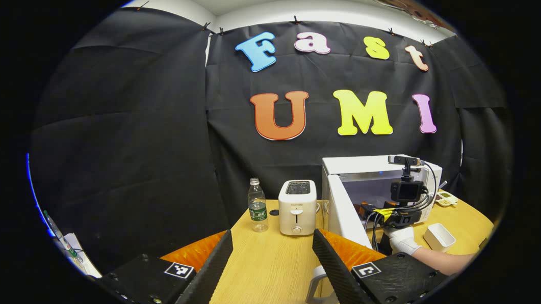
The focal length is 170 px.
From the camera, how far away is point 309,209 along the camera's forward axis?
437 mm

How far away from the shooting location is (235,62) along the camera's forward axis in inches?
31.63

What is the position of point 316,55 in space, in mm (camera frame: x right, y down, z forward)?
(257, -645, 764)

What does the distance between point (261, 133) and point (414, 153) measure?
0.91 m

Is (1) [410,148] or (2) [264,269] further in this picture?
(1) [410,148]

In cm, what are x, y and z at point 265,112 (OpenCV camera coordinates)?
(-2.7, -23.0, 81.8)

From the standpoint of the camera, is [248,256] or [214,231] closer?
[248,256]

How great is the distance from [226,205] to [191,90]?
753 millimetres

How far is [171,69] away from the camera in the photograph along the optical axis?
1.972 ft

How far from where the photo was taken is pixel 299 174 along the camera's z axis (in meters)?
0.82

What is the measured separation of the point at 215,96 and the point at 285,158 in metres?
0.53

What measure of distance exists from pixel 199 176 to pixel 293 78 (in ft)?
2.50

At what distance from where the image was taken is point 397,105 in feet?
2.31

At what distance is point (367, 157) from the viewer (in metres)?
0.57

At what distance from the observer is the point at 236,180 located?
2.850ft

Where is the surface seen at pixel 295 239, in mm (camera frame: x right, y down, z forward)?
(76, 308, 433)

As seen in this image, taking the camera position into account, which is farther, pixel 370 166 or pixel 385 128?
pixel 385 128

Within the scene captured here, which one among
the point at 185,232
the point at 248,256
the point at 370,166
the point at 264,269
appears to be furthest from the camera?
the point at 185,232

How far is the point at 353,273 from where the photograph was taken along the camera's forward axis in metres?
0.06

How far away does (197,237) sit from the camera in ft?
2.27

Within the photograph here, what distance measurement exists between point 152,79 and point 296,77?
0.74m

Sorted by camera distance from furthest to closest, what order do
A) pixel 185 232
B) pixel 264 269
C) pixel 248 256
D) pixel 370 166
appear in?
pixel 185 232 > pixel 370 166 > pixel 248 256 > pixel 264 269

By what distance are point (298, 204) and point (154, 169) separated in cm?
60.1
